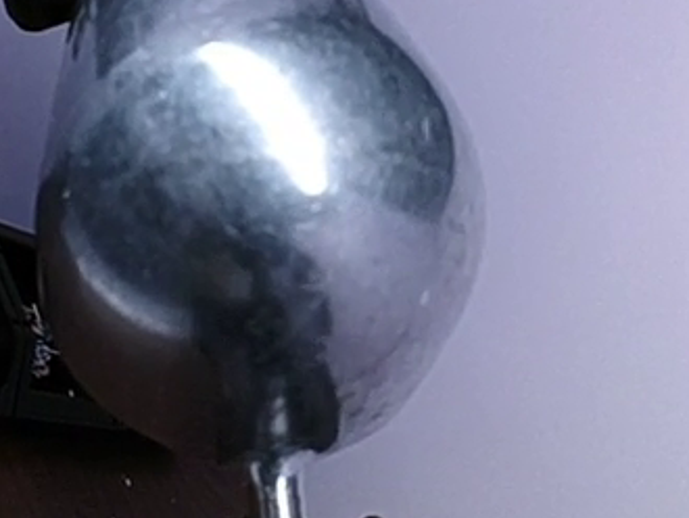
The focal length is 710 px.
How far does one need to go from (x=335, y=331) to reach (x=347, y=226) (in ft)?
0.037

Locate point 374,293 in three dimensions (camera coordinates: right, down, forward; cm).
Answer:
(0.3, 0.4, 7.5)

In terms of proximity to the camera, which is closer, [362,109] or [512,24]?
[362,109]

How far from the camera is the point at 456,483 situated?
0.649 meters

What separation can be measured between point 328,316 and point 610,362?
59.3 cm

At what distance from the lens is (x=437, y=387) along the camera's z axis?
2.239 feet

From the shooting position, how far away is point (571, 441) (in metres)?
0.607

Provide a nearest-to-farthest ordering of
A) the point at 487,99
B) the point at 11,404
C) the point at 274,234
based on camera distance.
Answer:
the point at 274,234, the point at 11,404, the point at 487,99

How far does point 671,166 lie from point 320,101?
63.0 cm

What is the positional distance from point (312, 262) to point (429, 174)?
0.017 metres

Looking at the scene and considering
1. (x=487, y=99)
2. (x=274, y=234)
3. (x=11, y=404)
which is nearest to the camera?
(x=274, y=234)

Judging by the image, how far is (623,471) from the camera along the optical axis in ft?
1.894

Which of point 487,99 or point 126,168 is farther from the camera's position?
point 487,99

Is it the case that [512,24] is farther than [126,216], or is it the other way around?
[512,24]

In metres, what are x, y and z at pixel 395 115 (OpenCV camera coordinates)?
(0.006, -0.016, 0.077)

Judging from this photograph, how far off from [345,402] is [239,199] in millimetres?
27

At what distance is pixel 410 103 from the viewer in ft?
0.258

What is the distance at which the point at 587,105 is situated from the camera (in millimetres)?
671

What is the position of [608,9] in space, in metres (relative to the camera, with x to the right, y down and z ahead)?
(0.282, -0.254, 0.678)

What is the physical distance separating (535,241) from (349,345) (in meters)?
0.621

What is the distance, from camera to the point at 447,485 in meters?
0.652

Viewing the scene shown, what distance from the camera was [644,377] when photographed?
590mm

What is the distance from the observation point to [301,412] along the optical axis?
78 millimetres
